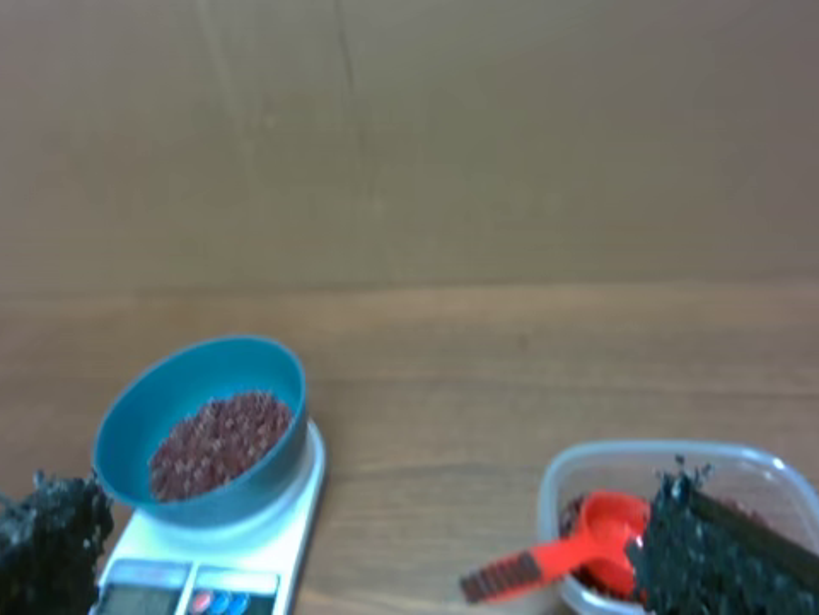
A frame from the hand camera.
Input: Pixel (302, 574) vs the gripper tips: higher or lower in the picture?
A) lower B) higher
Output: A) lower
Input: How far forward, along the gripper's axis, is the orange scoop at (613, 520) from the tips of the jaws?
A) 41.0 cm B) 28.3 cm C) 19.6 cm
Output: C) 19.6 cm
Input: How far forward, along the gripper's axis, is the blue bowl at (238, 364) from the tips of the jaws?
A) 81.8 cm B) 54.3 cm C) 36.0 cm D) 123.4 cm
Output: C) 36.0 cm
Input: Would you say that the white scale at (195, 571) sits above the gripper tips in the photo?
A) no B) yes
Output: A) no
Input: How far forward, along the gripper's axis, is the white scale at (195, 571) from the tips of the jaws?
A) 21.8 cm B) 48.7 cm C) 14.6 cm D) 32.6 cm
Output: A) 21.8 cm
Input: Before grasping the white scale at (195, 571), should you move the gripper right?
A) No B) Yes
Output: A) No
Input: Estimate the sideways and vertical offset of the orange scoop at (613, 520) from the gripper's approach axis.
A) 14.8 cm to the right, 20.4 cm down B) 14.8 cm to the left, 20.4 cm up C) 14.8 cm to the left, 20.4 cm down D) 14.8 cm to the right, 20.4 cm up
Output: A) 14.8 cm to the right, 20.4 cm down
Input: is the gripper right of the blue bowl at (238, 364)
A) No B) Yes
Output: B) Yes
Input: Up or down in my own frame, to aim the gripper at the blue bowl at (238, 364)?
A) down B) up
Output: A) down
